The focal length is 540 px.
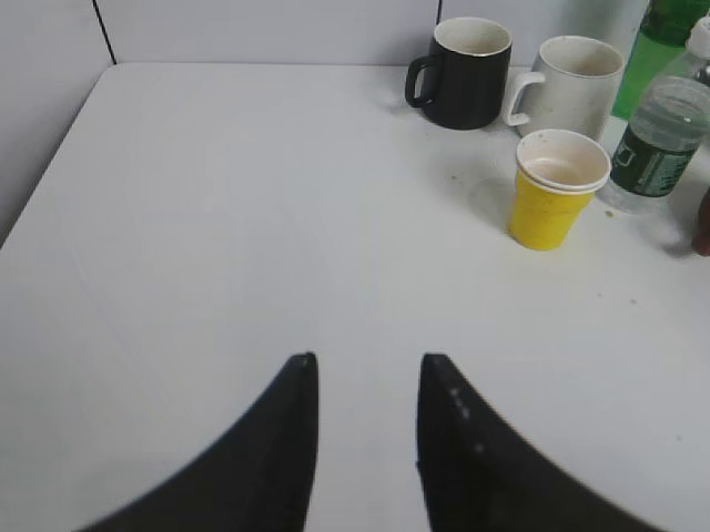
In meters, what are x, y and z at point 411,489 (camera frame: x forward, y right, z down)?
(0.335, 0.034, 0.148)

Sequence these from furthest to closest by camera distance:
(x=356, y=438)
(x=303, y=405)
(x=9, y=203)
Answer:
(x=9, y=203)
(x=356, y=438)
(x=303, y=405)

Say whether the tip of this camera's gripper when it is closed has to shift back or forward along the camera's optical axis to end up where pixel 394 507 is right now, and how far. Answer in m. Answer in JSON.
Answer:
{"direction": "forward", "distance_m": 0.208}

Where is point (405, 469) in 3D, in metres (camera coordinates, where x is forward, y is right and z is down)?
(0.343, 0.032, 0.139)

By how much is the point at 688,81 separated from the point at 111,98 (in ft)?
1.852

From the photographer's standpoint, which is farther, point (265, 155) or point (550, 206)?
point (265, 155)

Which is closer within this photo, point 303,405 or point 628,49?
point 303,405

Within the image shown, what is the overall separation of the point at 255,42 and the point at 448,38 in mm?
227

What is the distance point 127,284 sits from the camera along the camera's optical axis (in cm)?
43.7

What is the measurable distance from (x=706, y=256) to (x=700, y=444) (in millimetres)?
183

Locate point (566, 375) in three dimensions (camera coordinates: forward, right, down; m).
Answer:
(0.391, 0.151, 0.091)

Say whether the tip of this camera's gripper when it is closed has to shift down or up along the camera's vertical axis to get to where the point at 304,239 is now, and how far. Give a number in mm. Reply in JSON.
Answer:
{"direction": "up", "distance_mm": 42}

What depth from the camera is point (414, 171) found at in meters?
0.544

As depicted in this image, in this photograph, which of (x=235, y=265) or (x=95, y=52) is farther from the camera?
(x=95, y=52)

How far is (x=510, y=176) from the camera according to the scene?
0.541 metres

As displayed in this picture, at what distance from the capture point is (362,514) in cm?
32.5

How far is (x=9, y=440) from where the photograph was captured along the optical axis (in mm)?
350

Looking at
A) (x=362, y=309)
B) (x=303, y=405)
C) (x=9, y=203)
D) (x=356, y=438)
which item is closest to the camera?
(x=303, y=405)

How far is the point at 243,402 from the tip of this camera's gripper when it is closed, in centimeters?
27.2

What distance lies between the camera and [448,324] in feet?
1.374

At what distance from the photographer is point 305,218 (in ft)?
1.621

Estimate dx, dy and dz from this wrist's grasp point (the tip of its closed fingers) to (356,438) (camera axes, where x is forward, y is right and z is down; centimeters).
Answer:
(23.6, -0.2, 8.9)

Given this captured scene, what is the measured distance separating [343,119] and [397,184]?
0.120 meters

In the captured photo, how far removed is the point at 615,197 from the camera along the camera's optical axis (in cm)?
50.8

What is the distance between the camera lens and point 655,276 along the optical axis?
1.501 feet

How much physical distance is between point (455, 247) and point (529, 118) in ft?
0.608

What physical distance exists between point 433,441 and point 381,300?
33.3 cm
